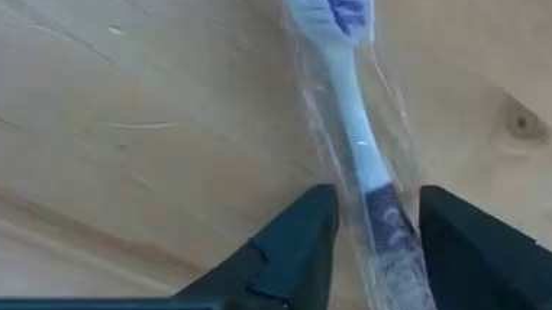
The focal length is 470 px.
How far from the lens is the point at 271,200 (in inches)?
3.58

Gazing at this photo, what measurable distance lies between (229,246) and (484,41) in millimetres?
63

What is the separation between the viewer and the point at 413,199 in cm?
9.0

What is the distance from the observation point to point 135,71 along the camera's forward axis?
0.272ft

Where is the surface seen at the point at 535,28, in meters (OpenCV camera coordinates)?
(0.050, -0.024, 0.083)

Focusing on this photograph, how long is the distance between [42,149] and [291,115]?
1.72 inches

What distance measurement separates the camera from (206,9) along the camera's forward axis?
80 mm

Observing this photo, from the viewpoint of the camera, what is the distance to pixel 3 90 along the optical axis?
8.3 cm

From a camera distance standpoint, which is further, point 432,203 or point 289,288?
point 432,203

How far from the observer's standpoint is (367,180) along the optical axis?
0.09m

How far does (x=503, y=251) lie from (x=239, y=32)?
0.183 ft

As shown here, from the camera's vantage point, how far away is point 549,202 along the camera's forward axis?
9.4 centimetres

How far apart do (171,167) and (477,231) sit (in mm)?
55

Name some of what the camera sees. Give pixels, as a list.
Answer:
- wrapped purple toothbrush (344, 116)

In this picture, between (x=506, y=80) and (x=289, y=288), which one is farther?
(x=506, y=80)

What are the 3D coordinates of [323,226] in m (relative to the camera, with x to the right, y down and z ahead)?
(0.009, 0.013, 0.085)

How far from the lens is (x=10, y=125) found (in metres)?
0.09
